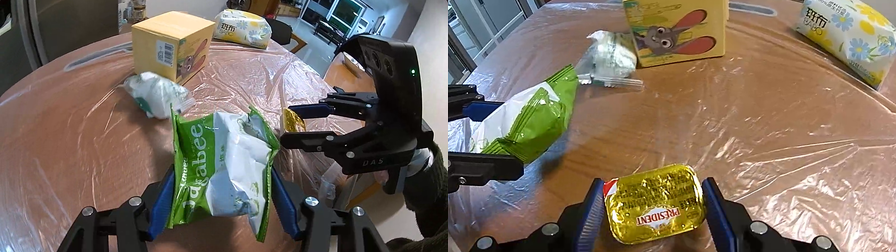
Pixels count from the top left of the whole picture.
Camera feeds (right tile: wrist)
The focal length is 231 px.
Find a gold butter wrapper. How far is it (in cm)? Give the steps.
Pixel: (655, 204)
Endpoints: (607, 216), (702, 192)
Size in the image = sqrt((702 - 607)**2 + (216 - 192)**2) = 98 px
Actual size ~ 4.9 cm
Distance from the camera = focal length * actual size / size in the image = 231 * 4.9 / 98 = 11.6 cm
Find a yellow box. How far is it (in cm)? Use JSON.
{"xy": [678, 16], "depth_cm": 17.5}
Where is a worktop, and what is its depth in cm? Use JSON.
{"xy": [779, 140], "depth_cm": 15.3}
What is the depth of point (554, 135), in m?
0.13
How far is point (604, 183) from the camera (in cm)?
11.6
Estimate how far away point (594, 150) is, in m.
0.18
